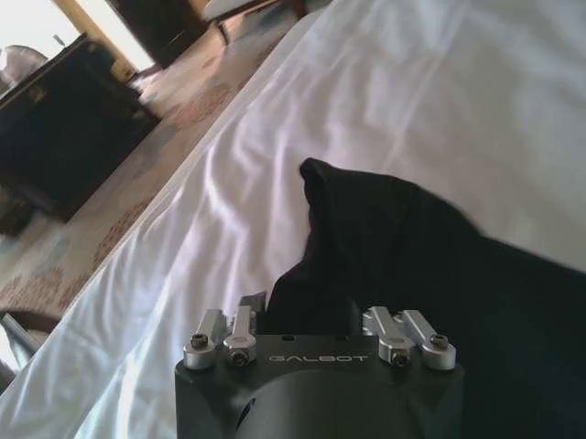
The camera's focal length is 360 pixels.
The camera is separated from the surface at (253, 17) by 3.79 m.
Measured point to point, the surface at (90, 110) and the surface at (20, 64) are 0.51 m apart.
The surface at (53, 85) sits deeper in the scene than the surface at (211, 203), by 2.05 m.
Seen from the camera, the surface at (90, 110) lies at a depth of 2.84 m.
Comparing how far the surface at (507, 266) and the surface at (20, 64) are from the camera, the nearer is the surface at (507, 266).
